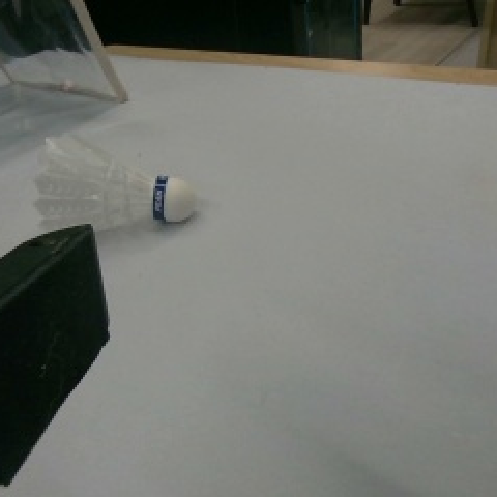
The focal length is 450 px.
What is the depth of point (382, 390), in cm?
16.5
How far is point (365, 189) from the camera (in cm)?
27.2
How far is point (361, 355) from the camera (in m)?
0.179
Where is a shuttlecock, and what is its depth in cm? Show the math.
Pixel: (110, 197)
Edges: (36, 182), (187, 182)
Size in the image = 187 − 36 = 151 px
Actual size ≈ 8.8 cm
Depth = focal length × actual size ÷ size in the image = 450 × 8.8 ÷ 151 = 26.2 cm
